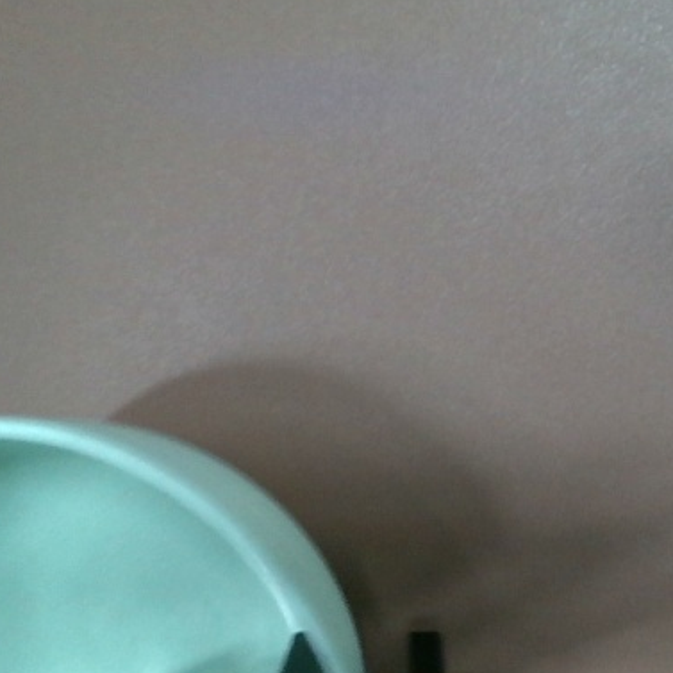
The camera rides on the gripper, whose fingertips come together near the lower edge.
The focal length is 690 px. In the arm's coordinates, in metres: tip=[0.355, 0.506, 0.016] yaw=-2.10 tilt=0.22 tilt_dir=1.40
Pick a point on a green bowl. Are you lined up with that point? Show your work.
Green bowl: pixel (58, 582)
Spot straight below the gripper: (387, 625)
Error right in the picture ≈ -0.083 m
Error up in the picture ≈ 0.015 m
Picture right, in the arm's axes = (cos(yaw), sin(yaw)) = (cos(-2.10), sin(-2.10)) = (-0.505, -0.863)
Picture up, in the arm's axes = (-sin(yaw), cos(yaw)) = (0.863, -0.505)
Move = error right × picture right + error up × picture up = -0.083 × (-0.505, -0.863) + 0.015 × (0.863, -0.505) = (0.055, 0.064) m
Goal = tip + move = (0.355, 0.506) + (0.055, 0.064) = (0.410, 0.570) m
Length of the move = √(0.055² + 0.064²) = 0.084 m
Lined up (within 0.02 m)? 0.084 ≥ 0.02, so no
